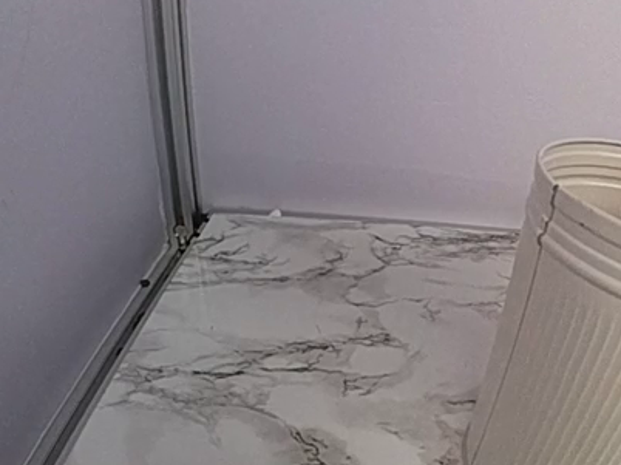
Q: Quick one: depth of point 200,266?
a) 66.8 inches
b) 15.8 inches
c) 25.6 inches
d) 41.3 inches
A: b
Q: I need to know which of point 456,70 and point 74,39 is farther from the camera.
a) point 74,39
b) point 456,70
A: b
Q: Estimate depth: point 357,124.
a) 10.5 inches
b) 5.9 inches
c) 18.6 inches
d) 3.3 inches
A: c
